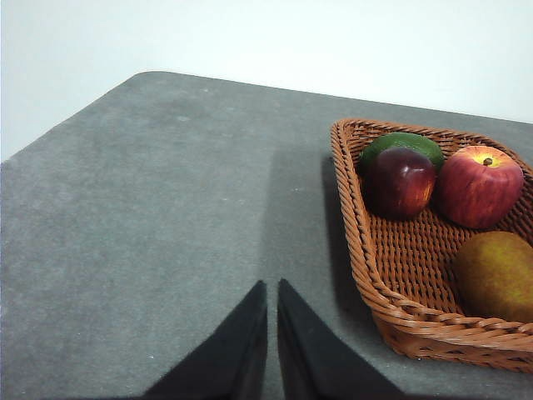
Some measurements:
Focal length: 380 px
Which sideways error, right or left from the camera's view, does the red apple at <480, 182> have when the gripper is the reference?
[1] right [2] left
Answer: 1
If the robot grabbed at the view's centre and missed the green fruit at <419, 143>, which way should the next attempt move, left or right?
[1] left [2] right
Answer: 2
